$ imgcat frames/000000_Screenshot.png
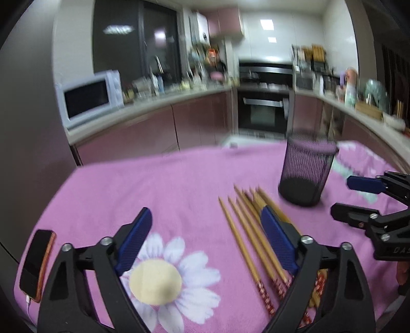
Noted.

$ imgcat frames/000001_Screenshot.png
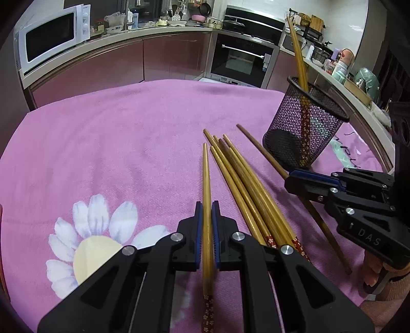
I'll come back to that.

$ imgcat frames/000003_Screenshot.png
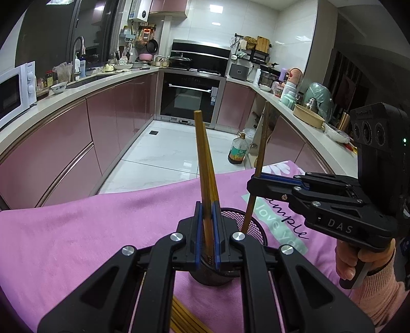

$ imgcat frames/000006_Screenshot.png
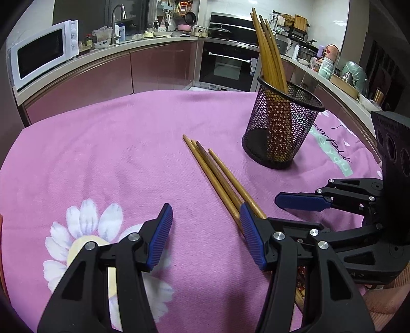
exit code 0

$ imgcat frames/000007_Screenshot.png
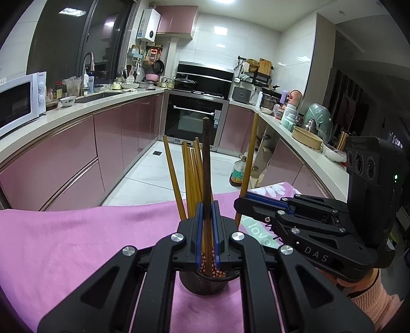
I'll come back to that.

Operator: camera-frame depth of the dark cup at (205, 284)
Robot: 15.3 cm
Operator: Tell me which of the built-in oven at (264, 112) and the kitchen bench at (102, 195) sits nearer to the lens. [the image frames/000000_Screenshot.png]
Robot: the kitchen bench
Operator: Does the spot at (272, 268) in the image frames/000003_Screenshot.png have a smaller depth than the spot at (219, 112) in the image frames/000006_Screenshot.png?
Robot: yes
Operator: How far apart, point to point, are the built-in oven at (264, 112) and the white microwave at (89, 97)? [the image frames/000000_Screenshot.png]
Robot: 207.7 cm
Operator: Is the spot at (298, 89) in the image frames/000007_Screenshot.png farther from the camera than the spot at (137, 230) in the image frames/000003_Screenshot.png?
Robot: yes
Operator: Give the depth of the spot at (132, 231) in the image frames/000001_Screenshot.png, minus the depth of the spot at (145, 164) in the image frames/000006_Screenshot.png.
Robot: -5.8 cm
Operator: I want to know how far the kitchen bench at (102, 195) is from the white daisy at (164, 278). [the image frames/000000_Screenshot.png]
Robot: 20.9 cm
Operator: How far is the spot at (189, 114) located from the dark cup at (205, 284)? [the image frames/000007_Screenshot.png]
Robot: 211.6 cm
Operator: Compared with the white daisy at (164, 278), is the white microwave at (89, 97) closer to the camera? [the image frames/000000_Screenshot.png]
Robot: no
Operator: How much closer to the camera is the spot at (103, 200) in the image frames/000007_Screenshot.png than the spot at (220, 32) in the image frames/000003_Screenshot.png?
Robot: 65.9 cm
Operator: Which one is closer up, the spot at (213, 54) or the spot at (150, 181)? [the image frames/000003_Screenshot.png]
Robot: the spot at (150, 181)
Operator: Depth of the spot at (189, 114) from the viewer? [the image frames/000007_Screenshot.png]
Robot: 207.5 cm
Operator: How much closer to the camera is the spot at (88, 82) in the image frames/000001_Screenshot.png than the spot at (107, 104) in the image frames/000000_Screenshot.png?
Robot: 24.2 cm
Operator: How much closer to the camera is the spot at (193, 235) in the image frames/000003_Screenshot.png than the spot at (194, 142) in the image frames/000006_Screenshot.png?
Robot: 11.5 cm
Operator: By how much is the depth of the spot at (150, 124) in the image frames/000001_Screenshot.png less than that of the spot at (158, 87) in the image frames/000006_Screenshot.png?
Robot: 104.5 cm
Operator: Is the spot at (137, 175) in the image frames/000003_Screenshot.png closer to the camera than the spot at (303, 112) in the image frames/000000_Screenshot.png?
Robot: yes
